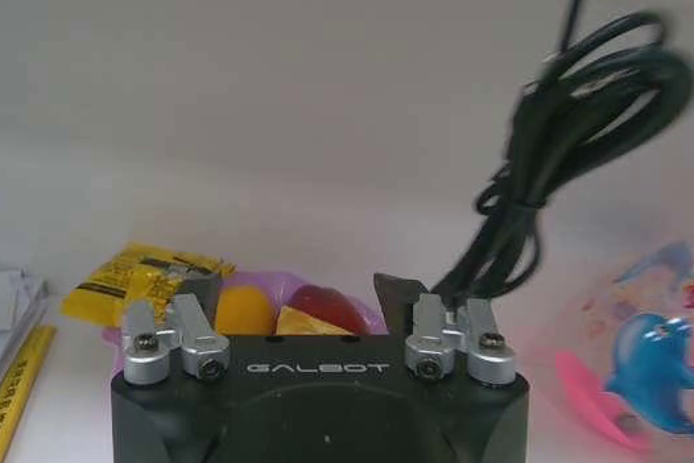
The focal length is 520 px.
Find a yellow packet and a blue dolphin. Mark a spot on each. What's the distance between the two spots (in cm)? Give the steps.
Yellow packet: at (144, 272), depth ≈ 37.3 cm
Blue dolphin: at (652, 375), depth ≈ 34.9 cm
Gap across the image ≈ 35.8 cm
Depth gap = 37.3 - 34.9 = 2.4 cm
Straight-line distance = sqrt(gap across the image^2 + depth gap^2) = sqrt(35.8^2 + 2.4^2) = 35.9 cm
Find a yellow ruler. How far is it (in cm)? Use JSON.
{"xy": [4, 412], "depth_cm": 31.8}
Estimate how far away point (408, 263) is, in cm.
45.7
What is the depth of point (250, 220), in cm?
44.8
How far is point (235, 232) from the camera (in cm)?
45.1
